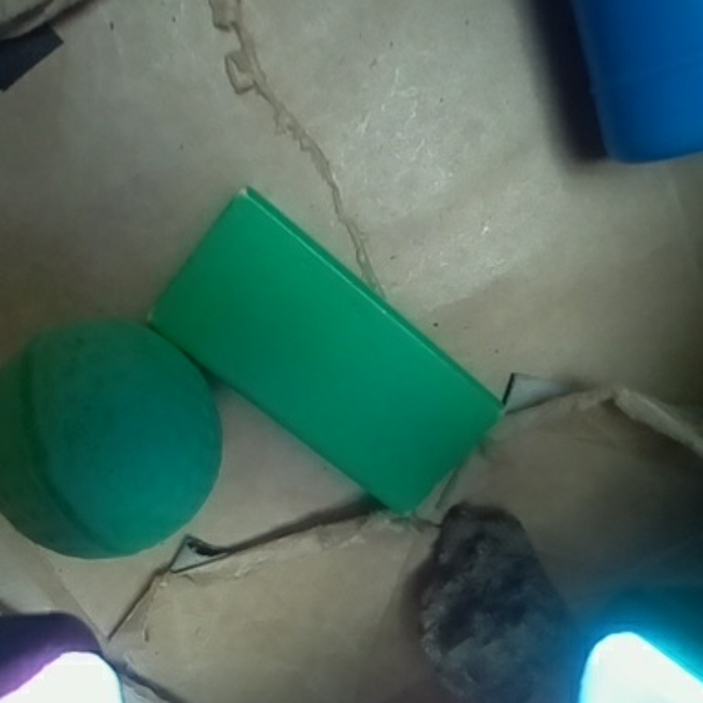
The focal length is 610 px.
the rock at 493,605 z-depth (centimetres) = 12.1
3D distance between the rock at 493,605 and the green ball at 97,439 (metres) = 0.082
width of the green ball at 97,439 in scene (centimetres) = 3.8
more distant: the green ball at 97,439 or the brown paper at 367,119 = brown paper
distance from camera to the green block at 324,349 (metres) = 0.107
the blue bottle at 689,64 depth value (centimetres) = 8.4
